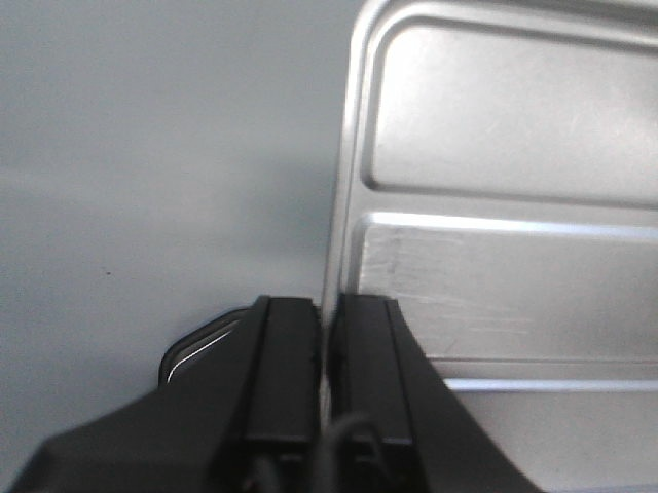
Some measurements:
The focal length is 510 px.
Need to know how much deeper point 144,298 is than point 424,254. Depth difference is 80.2 cm.
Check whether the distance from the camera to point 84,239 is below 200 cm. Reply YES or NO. YES
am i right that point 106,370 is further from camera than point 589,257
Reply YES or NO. YES
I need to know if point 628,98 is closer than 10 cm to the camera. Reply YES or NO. NO
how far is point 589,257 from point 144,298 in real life My estimate is 89.5 cm.
